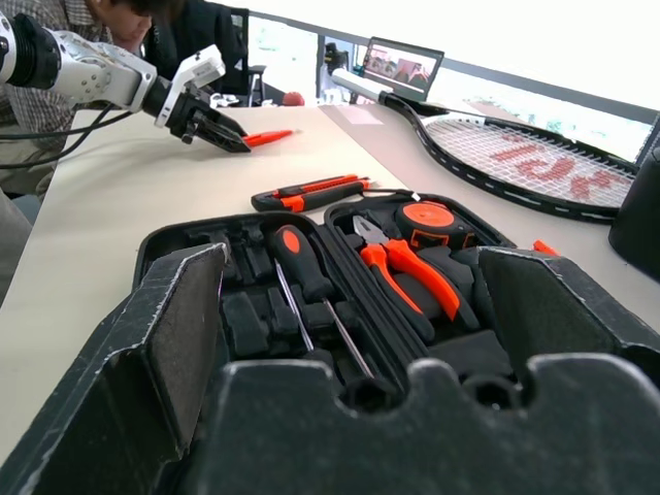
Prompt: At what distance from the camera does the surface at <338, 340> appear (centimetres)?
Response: Estimated at 25.4cm.

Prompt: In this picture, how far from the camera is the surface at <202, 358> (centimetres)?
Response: It's roughly 8.0cm from the lens.

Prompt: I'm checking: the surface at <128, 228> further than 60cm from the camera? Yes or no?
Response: No

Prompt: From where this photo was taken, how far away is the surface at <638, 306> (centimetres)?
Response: Close to 34.0cm.

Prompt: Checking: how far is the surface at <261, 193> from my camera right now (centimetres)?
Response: 42.2cm, roughly.

